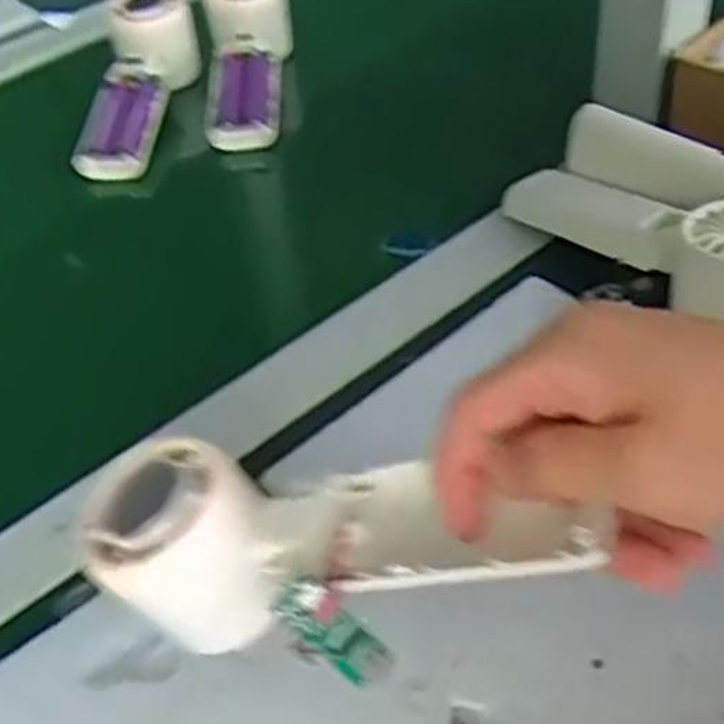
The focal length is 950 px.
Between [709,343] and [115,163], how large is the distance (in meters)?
0.438

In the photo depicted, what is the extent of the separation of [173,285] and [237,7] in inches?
7.91

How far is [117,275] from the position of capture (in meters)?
0.628

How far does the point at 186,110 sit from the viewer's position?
67.3 cm

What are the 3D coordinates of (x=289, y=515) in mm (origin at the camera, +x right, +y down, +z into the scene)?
(-23, 49, 301)

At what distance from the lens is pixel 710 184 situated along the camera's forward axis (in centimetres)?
46.8

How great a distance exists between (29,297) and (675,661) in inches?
19.18

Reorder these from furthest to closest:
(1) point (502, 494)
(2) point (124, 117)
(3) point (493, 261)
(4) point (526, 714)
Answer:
(2) point (124, 117) → (3) point (493, 261) → (4) point (526, 714) → (1) point (502, 494)

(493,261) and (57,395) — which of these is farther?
(57,395)

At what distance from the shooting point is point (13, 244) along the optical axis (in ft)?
2.083

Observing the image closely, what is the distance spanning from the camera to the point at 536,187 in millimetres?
513

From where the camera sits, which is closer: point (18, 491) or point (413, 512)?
point (413, 512)

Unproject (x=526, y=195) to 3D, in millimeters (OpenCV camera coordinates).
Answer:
(88, -89, 512)

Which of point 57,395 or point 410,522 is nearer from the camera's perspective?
point 410,522

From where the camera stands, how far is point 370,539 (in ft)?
0.963

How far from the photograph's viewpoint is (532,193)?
512 mm

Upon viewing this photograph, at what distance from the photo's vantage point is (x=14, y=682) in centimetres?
33.9

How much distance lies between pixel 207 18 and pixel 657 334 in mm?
521

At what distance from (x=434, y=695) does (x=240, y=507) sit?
0.098 m

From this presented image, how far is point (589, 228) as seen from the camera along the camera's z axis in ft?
1.563

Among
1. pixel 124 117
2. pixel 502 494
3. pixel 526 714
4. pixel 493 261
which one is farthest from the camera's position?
pixel 124 117

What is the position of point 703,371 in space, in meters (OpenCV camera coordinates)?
(0.089, 0.003, 0.247)

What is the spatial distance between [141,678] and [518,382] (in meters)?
0.182
